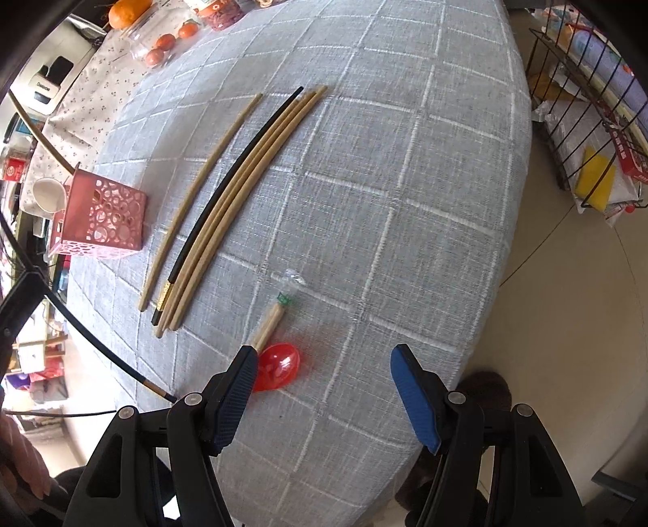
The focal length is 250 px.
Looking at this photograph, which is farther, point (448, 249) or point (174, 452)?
point (448, 249)

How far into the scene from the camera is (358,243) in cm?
14.7

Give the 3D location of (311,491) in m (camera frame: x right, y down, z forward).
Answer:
(-0.011, 0.166, 0.150)

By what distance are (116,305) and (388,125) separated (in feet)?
1.104

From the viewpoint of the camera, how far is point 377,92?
14.3cm

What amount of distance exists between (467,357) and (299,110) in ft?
0.682

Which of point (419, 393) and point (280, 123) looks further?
point (280, 123)

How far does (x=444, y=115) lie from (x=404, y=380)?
0.556 feet

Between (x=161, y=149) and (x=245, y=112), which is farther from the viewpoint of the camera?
(x=161, y=149)

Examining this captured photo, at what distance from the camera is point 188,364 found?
0.609 feet

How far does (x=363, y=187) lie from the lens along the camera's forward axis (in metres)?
0.146

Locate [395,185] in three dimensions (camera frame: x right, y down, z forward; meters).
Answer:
(0.043, -0.061, 0.140)

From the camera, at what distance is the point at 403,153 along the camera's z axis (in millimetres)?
139

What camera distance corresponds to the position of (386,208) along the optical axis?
14.2 cm

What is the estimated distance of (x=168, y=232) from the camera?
18.8 cm

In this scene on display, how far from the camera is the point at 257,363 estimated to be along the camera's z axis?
0.112 meters

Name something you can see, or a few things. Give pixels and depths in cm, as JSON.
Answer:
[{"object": "red spoon", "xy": [279, 367], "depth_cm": 15.2}]

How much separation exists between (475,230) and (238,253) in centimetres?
15.8
